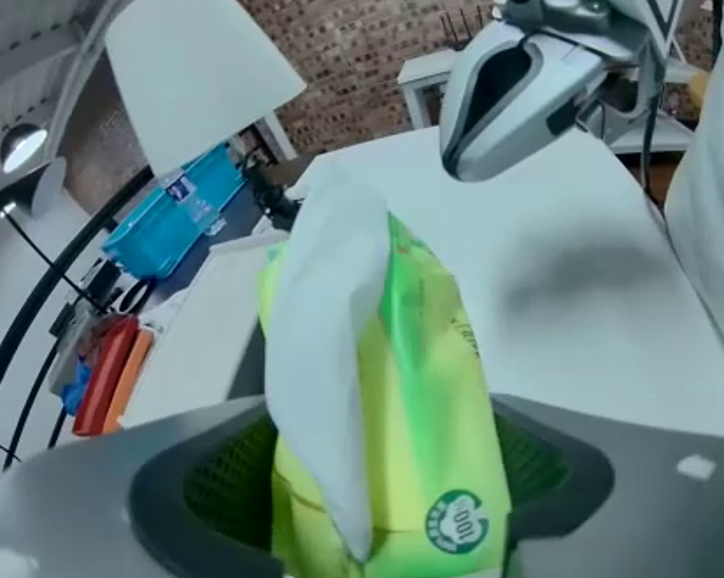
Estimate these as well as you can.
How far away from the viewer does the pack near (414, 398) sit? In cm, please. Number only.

6.6

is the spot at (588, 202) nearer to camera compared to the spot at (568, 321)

No.

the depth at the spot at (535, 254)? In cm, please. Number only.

24.3

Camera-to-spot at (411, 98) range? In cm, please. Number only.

110.8

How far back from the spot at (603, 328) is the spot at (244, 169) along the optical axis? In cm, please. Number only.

15.7

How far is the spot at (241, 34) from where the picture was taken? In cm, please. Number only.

19.1

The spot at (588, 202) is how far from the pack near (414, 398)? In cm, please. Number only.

34.3

